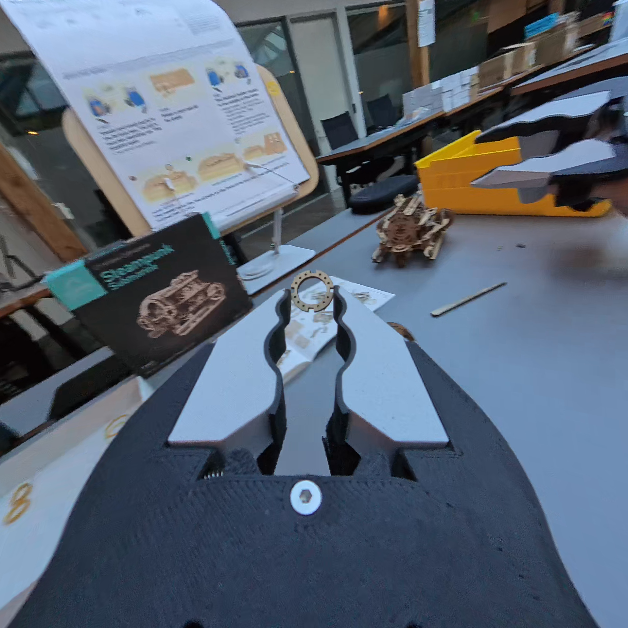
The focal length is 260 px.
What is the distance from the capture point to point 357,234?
59.1cm

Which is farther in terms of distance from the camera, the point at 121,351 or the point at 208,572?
the point at 121,351

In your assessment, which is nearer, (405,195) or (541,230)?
(541,230)

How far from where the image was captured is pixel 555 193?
268 millimetres

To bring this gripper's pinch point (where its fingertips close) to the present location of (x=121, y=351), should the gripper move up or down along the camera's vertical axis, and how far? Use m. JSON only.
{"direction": "down", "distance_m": 0.064}

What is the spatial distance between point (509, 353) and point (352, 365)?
22.6 cm

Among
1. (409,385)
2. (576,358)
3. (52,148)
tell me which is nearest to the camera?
(409,385)

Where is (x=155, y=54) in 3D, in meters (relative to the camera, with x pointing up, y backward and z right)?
(0.386, -0.393, -0.236)

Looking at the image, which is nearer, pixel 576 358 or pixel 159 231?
pixel 576 358

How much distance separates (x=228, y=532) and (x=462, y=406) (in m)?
0.062

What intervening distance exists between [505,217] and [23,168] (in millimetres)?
2874

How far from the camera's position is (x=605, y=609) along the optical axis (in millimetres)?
119

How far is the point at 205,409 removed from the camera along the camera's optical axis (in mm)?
71

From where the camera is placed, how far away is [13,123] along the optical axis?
2.734m

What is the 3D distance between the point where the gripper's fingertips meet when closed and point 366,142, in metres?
2.552

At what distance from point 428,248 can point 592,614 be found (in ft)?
1.189

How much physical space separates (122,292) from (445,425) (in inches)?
15.11

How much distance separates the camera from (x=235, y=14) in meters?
3.346

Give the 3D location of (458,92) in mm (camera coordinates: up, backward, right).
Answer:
(2223, -2643, 1448)

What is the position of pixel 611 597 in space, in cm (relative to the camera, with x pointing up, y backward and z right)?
(-13.1, -12.1, 13.7)

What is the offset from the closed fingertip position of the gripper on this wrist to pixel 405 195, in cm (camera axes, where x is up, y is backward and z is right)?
(29.0, -52.1, 23.4)

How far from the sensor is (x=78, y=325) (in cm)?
306.3

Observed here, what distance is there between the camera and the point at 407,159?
9.996 feet

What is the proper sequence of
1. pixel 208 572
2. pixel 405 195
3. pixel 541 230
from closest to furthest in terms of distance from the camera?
pixel 208 572 → pixel 541 230 → pixel 405 195

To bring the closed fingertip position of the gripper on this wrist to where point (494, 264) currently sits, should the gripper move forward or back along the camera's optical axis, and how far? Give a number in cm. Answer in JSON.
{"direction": "forward", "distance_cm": 19.5}

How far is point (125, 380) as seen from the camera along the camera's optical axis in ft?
1.319

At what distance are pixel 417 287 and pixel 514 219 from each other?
22.2cm
